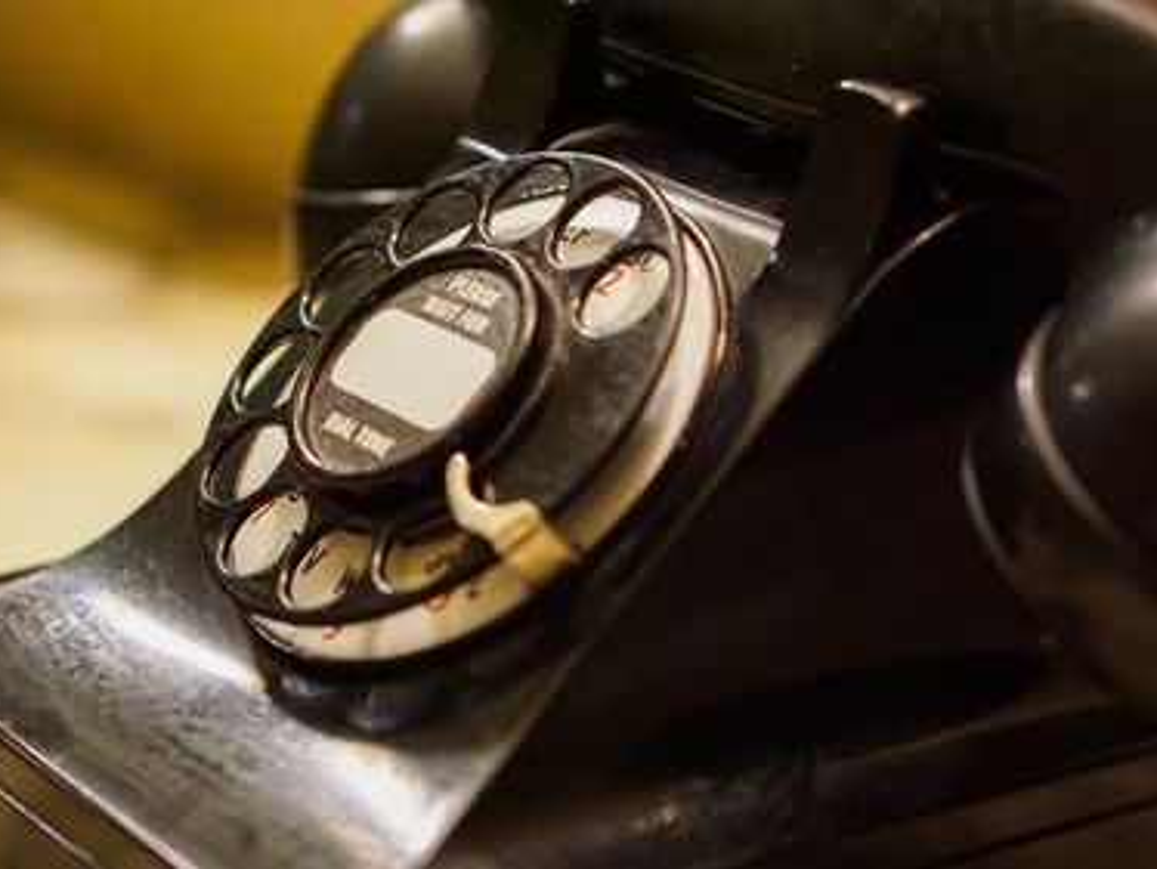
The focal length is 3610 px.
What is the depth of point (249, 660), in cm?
48.8
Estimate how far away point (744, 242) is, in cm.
49.6
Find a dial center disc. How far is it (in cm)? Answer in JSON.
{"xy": [412, 375], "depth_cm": 49.3}
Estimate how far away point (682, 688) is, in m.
0.459
